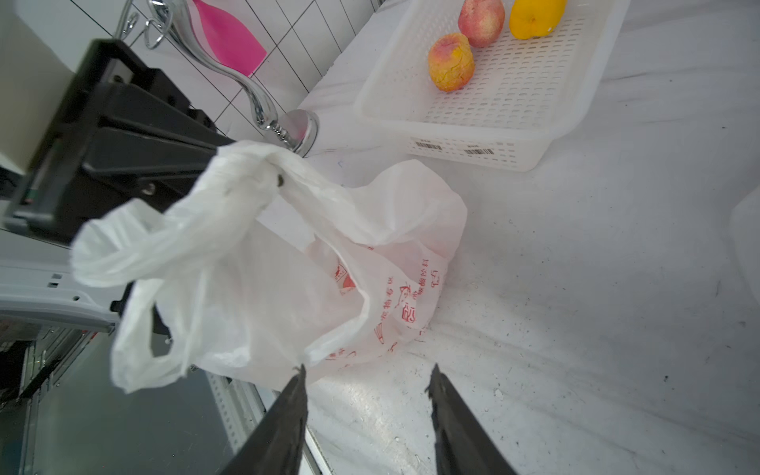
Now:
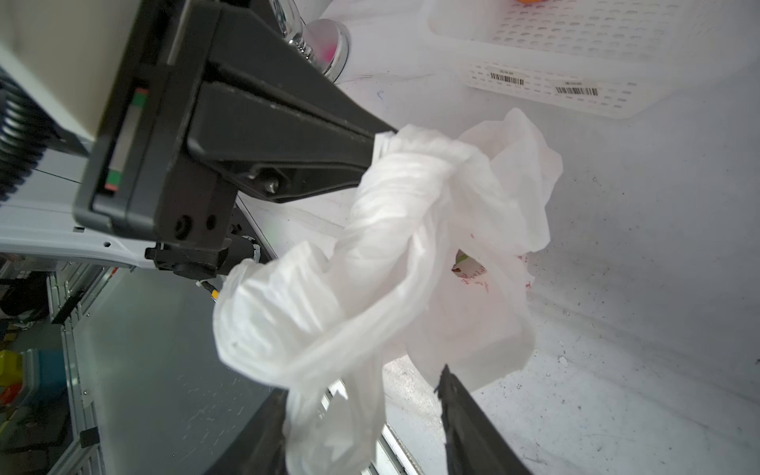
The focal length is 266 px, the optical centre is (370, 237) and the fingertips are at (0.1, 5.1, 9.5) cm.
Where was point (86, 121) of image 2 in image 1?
[19, 162]
